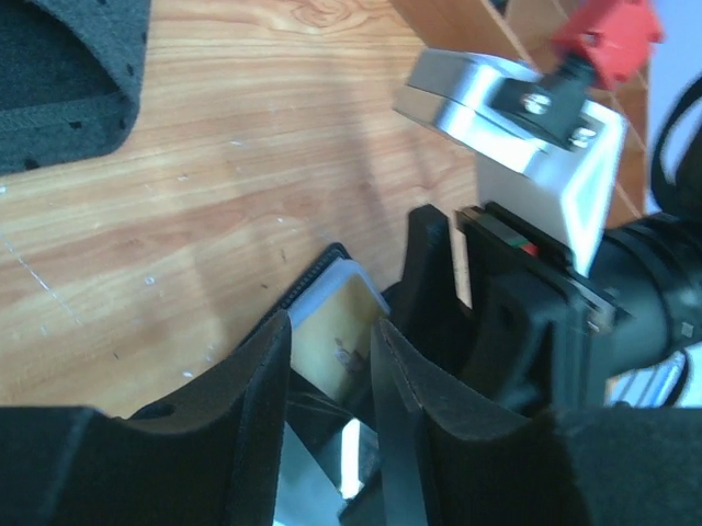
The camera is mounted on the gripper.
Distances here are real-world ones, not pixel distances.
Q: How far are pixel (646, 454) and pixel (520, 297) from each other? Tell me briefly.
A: I'd say 10.7 centimetres.
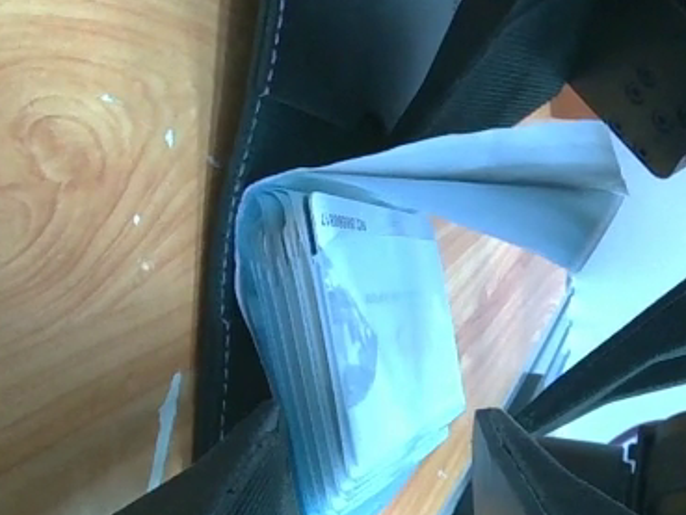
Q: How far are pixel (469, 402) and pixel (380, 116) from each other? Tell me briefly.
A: I'd say 19.4 centimetres.
